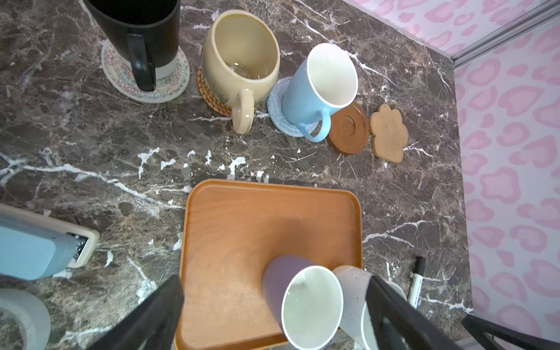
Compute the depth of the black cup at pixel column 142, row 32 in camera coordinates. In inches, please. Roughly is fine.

~7 in

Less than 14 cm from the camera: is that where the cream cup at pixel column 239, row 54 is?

No

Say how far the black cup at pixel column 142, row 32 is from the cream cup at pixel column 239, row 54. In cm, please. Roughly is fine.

~14 cm

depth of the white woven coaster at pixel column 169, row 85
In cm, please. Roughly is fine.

~28 cm

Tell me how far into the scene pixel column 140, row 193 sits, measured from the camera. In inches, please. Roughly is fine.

~10 in

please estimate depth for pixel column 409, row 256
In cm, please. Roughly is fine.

~43 cm

